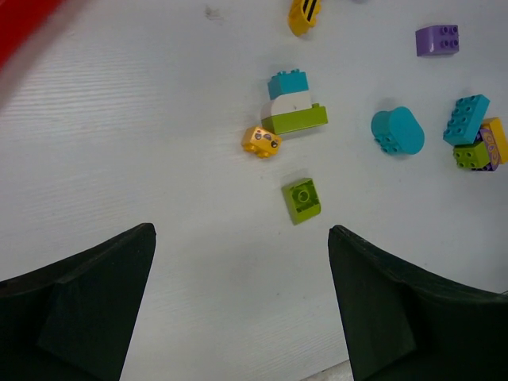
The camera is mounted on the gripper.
Looking through the camera, which side of the lime green lego at (300, 194) does the purple lego at (438, 40) not sit on, left or right?
Options: right | left
left
Which way do you tap the small yellow lego at (258, 140), left or right in this view, to close the gap between it and the purple lego at (438, 40)?
Options: left | right
right
